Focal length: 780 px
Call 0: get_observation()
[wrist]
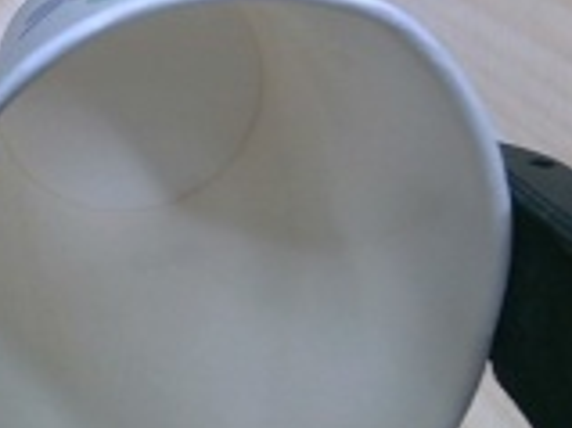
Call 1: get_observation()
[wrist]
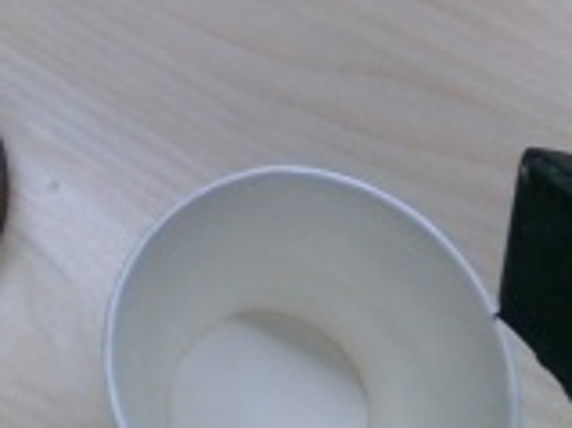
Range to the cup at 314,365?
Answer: 22.4 cm
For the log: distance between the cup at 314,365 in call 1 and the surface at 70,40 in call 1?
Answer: 13.0 cm
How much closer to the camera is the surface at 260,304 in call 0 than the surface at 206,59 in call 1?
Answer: 13.0 cm
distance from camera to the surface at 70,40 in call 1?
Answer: 25.3 cm
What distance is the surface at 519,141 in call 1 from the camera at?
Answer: 25.7 cm
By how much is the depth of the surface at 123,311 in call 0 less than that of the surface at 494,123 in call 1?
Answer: 13.2 cm
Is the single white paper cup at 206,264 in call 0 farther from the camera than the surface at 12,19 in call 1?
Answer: Nope
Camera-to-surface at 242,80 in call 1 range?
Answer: 25.5 cm
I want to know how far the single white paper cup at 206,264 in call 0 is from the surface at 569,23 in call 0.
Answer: 13.2 cm
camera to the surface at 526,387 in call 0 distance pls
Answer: 9.3 cm
